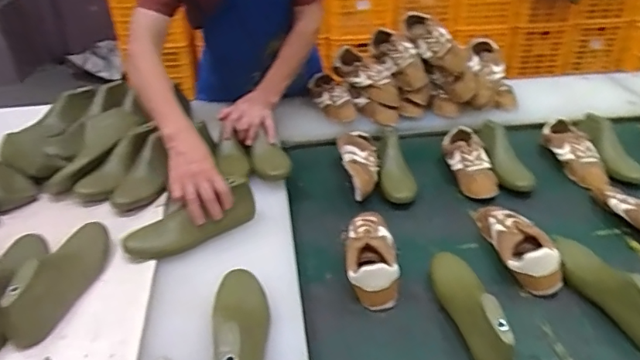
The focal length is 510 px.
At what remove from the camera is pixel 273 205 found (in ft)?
3.317

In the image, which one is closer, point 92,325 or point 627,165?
point 92,325

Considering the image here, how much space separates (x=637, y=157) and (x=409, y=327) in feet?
2.971

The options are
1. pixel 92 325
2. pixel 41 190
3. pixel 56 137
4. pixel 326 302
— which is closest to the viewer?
pixel 92 325

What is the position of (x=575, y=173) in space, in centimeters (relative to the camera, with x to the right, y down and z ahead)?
(59.1, -1.5, 117.4)

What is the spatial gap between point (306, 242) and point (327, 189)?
191 millimetres

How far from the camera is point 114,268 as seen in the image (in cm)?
83.8

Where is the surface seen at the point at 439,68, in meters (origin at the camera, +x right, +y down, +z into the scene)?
(0.318, -0.298, 1.355)

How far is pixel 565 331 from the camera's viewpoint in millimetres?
806

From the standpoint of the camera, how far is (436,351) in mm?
769

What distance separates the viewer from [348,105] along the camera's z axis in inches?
52.58

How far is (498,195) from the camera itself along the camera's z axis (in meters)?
1.105

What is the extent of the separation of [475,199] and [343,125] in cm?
39.6

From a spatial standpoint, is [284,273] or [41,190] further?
[41,190]

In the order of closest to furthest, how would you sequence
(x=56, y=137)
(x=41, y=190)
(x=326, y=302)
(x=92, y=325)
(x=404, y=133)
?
(x=92, y=325)
(x=326, y=302)
(x=41, y=190)
(x=56, y=137)
(x=404, y=133)

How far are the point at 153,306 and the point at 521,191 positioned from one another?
77.1 centimetres

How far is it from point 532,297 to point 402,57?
72.2 centimetres

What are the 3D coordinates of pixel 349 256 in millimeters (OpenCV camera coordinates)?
(51, 131, 881)

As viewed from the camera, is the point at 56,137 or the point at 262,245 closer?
the point at 262,245

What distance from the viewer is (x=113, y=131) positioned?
1.128 meters

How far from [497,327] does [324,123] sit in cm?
76.8

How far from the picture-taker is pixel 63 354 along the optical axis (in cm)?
71.9

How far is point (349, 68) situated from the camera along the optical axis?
138.6 centimetres
